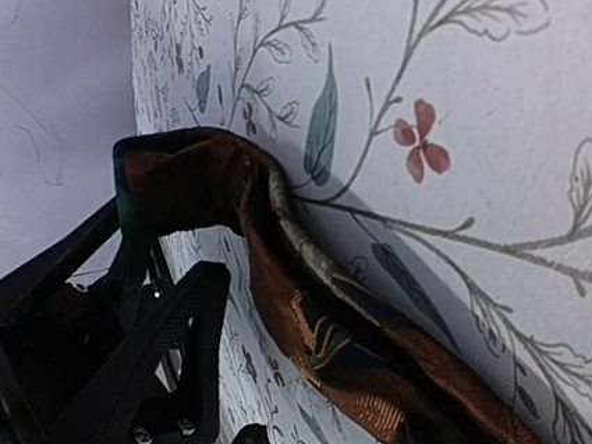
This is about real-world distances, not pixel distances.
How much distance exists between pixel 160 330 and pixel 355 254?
6.4cm

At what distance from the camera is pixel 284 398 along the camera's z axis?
0.191m

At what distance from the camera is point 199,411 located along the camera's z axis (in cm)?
16.1

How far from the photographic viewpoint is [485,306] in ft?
0.234

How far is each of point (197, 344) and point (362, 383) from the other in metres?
0.078

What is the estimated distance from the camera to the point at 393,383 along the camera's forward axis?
0.087 meters

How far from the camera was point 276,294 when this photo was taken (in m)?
0.116

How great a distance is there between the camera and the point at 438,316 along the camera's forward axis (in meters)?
0.084

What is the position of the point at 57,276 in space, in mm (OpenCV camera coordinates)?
(-86, 20, 156)

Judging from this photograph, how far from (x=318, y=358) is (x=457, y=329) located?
0.036m

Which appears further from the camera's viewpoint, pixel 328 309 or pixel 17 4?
pixel 17 4

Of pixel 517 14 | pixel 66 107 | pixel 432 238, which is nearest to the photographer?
pixel 517 14

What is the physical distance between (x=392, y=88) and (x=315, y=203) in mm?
46

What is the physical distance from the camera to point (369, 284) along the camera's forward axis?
10.4cm

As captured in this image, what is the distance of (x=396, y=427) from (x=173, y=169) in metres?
0.098

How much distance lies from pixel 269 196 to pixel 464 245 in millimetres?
69

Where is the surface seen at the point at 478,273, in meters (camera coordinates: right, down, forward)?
(0.029, 0.008, 0.072)

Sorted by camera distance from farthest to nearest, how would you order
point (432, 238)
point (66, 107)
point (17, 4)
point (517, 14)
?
point (66, 107)
point (17, 4)
point (432, 238)
point (517, 14)

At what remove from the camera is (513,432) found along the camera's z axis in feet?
0.213

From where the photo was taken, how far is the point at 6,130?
499 mm

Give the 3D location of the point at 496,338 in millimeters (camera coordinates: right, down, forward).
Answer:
(32, 19, 70)

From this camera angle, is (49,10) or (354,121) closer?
(354,121)

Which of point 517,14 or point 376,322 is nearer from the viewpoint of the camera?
point 517,14
